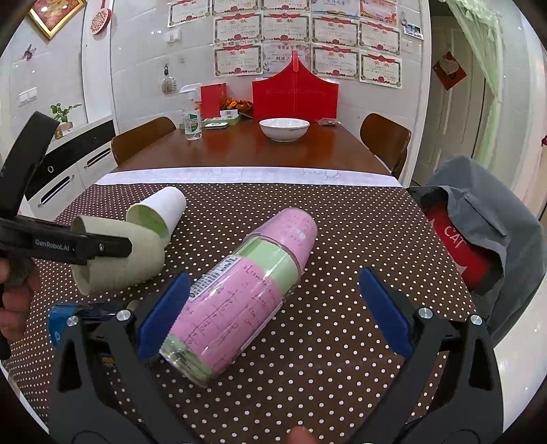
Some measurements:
Under 0.6 meters from the camera, the spot at (x=319, y=264)?
Answer:
yes
What depth does the camera see the spot at (x=258, y=67) at? Measure in m.
Answer:
0.975 meters
What's farther from the viewpoint: the spot at (x=121, y=264) or the spot at (x=212, y=133)?
Answer:
the spot at (x=212, y=133)
what is distance of the spot at (x=209, y=387) to the camera
Measure in m.
Answer:
0.128 meters
